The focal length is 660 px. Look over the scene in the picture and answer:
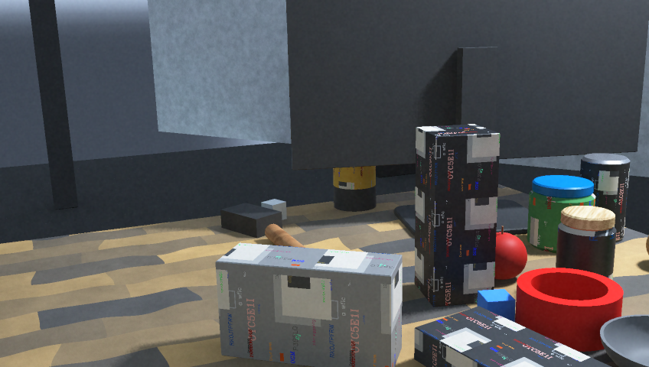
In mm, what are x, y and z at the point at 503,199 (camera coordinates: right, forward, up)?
(316, 1169, -29)

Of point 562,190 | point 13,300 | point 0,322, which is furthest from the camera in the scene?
point 562,190

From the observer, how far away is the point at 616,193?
3.087 feet

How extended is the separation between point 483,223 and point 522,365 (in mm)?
216

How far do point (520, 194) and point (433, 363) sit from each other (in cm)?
69.5

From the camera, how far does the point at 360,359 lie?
2.020ft

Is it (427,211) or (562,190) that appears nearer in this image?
(427,211)

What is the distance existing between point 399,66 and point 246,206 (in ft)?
1.102

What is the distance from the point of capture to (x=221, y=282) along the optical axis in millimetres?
639

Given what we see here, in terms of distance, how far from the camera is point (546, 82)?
1.045m

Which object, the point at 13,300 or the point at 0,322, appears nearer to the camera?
the point at 0,322

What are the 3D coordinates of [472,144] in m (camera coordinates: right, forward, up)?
(0.162, 0.721, 0.043)

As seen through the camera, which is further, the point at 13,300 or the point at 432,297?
the point at 13,300

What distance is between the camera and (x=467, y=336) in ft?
2.010

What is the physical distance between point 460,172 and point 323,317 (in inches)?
9.11

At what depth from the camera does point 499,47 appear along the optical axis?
3.348 feet

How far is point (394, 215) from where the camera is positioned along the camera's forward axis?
112.7cm

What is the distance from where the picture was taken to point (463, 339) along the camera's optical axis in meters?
0.606

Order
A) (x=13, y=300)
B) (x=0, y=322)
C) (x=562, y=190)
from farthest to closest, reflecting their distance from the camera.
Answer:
(x=562, y=190), (x=13, y=300), (x=0, y=322)

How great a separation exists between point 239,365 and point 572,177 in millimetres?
577

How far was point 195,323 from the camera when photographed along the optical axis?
0.733 meters

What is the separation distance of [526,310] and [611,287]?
3.66 inches

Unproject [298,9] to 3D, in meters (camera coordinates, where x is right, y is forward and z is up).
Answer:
(-0.039, 0.965, 0.254)
